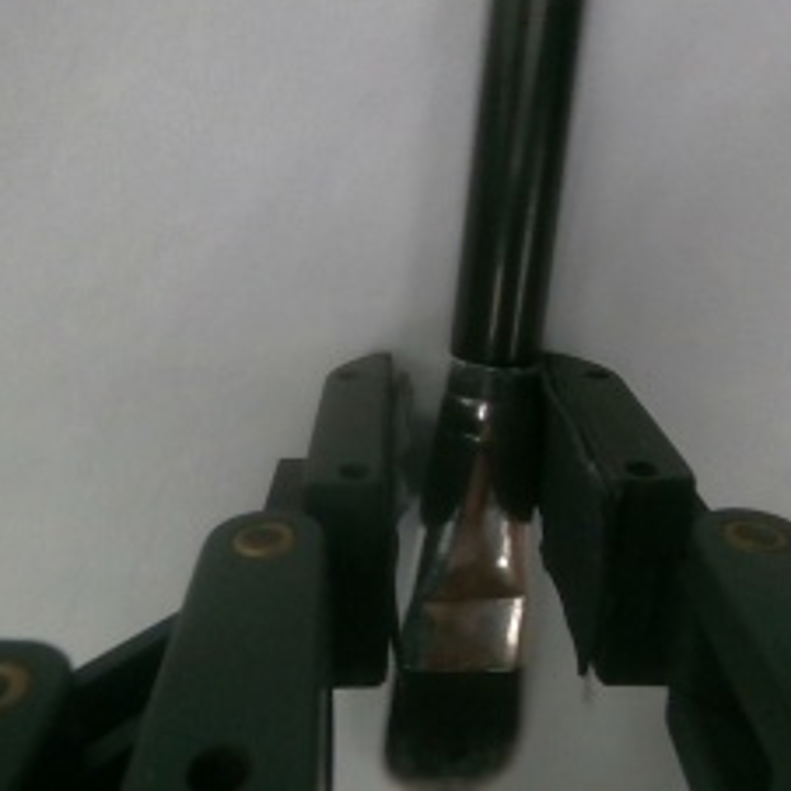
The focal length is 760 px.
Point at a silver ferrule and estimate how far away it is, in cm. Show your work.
Pixel: (463, 614)
Edge pixels: (458, 671), (488, 368)
Size in the image = sqrt((488 - 458)^2 + (671 - 368)^2) = 304 px
True size ≈ 3.6 cm
Distance from the camera = focal length * true size / size in the image = 760 * 3.6 / 304 = 9.0 cm
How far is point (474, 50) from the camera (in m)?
0.096
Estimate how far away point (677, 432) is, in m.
0.107
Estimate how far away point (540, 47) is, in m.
0.080
